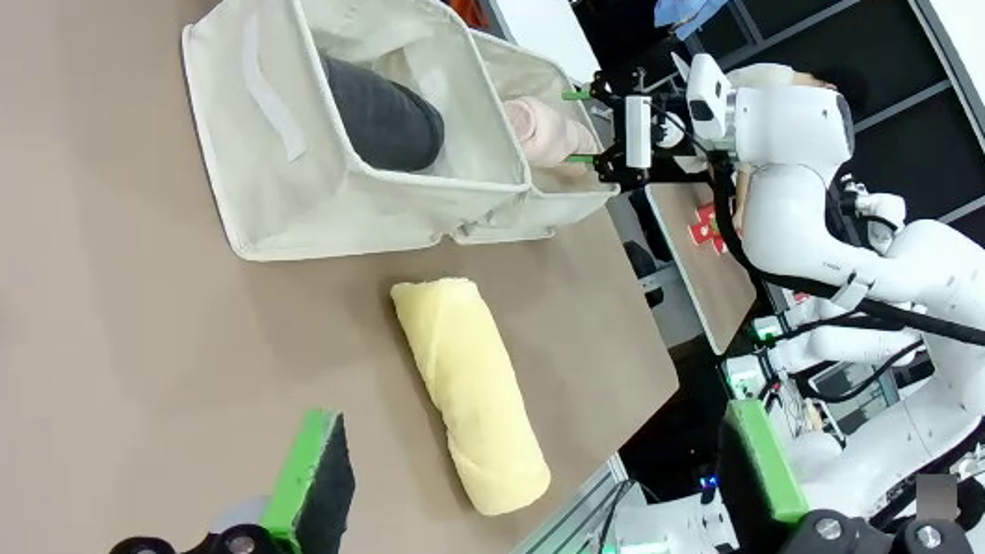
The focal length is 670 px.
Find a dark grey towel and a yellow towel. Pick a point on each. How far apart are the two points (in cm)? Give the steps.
Dark grey towel: pixel (393, 127), depth: about 60.4 cm
Yellow towel: pixel (446, 322), depth: about 58.1 cm
Gap in the image plane: about 18.2 cm
Depth gap = 60.4 - 58.1 = 2.3 cm
Distance = sqrt(gap in the image plane^2 + depth gap^2) = sqrt(18.2^2 + 2.3^2) = 18.3 cm
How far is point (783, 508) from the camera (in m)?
0.105
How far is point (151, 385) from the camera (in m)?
0.371
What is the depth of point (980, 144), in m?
3.236
